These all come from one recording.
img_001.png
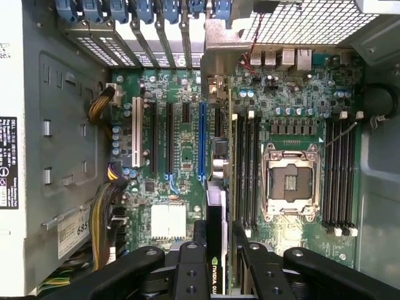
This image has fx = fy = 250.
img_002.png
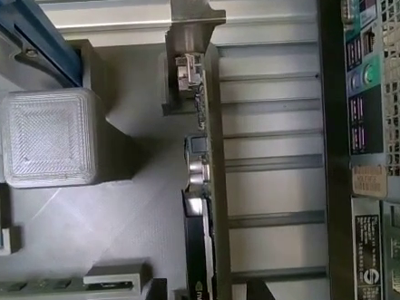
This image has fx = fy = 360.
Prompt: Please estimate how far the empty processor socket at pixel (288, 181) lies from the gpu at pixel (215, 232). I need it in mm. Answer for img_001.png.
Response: around 207 mm

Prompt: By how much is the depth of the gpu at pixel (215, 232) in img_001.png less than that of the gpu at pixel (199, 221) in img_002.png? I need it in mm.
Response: 26 mm

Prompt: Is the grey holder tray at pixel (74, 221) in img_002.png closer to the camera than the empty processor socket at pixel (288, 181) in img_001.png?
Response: yes

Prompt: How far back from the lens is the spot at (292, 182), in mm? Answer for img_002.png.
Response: around 251 mm

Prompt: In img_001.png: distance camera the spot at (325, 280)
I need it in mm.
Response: around 95 mm

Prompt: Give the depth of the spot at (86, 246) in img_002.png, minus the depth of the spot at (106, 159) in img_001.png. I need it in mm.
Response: -72 mm

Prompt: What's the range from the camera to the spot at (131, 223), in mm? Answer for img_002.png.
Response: around 237 mm

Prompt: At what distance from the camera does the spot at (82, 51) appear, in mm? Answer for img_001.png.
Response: around 247 mm

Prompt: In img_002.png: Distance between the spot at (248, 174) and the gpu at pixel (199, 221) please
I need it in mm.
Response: around 91 mm

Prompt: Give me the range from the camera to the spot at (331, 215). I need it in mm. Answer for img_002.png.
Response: around 232 mm

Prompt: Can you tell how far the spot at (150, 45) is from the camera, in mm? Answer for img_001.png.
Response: around 237 mm

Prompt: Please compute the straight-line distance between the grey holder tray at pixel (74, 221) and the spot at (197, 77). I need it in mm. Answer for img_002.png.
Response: around 134 mm

